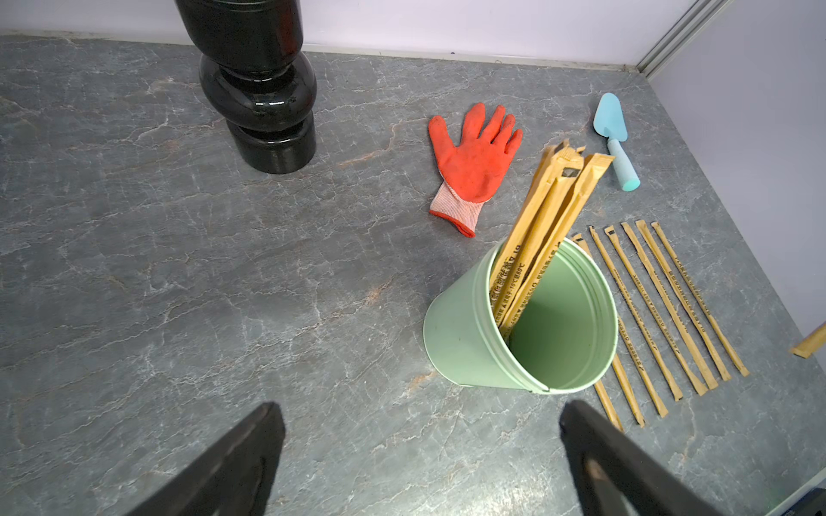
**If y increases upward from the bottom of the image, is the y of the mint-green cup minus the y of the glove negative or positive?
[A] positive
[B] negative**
B

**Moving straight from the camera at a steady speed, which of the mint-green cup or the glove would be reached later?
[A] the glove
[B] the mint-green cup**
A

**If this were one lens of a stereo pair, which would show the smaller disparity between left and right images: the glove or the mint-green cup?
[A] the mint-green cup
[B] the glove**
B

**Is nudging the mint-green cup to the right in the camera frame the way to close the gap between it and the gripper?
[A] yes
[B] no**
B

